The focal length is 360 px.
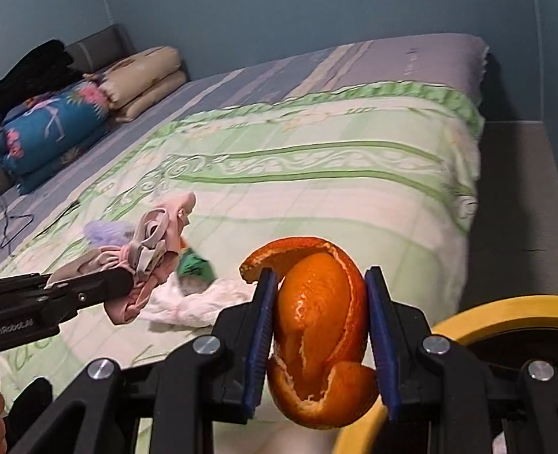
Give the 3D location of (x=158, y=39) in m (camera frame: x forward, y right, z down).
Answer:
(2.123, -0.880, -1.263)

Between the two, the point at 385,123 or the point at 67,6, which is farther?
the point at 67,6

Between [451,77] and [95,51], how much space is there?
2.359m

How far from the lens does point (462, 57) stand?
972mm

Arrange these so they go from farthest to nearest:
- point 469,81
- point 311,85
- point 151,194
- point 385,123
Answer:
1. point 311,85
2. point 469,81
3. point 151,194
4. point 385,123

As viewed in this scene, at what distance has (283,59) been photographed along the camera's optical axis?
1.751 m

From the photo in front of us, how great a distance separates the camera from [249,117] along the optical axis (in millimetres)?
910

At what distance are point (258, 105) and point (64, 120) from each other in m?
1.040

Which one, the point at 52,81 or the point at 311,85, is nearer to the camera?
the point at 311,85

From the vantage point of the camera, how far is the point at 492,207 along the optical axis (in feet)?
3.474

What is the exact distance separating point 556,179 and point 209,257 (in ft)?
4.078

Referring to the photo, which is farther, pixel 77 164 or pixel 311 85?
pixel 77 164

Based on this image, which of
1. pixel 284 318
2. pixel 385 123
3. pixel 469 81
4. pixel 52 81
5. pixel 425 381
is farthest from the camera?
pixel 52 81

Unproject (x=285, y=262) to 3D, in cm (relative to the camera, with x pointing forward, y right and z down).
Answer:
(12.9, 0.2, 1.3)

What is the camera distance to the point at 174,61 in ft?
6.663

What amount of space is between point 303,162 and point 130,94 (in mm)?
1609

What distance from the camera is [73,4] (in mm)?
1910

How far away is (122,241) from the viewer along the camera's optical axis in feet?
1.858

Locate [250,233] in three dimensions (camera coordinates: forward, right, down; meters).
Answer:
(0.501, -0.041, 0.010)

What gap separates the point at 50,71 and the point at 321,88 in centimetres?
144.6

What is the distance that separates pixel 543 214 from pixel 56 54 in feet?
7.555

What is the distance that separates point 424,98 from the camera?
662 mm

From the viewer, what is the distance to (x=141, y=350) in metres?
0.388
